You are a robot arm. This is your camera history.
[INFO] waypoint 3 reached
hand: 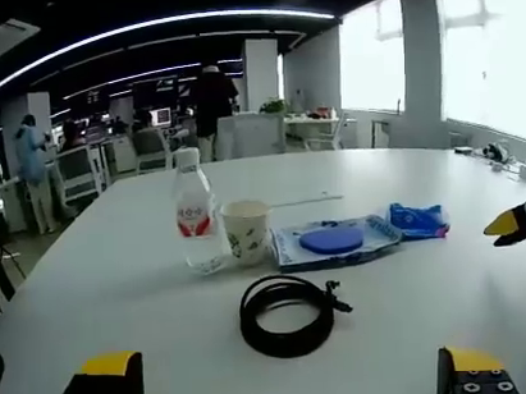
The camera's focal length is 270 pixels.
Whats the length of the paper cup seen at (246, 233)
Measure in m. 0.100 metres
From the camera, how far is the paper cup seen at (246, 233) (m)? 0.367 metres
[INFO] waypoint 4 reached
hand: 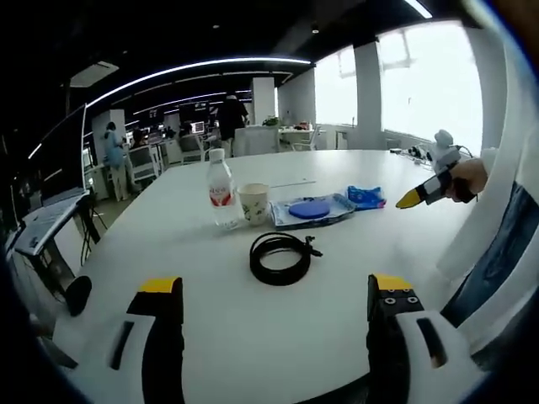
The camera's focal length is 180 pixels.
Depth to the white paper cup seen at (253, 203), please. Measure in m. 0.372 metres
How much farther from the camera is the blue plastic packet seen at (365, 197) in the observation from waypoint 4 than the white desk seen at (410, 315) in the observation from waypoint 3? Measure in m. 0.185 metres
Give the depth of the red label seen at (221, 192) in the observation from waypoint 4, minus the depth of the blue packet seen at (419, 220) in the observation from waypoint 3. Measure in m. -0.135 metres
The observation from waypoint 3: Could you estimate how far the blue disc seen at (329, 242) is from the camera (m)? 0.427 metres
